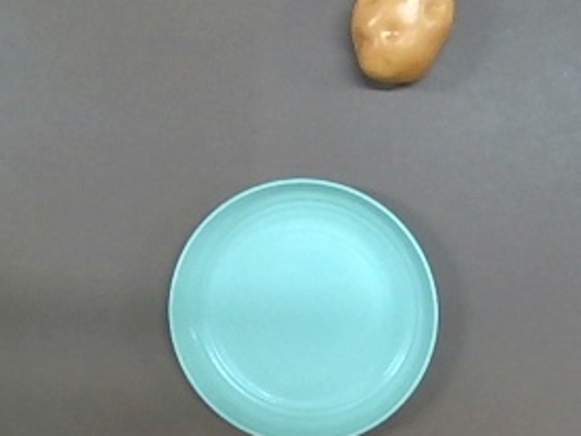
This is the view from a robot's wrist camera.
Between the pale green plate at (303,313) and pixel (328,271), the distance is 0.04 m.
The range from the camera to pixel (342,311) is 0.60 m.
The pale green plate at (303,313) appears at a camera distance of 0.61 m.
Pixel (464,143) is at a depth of 0.59 m.
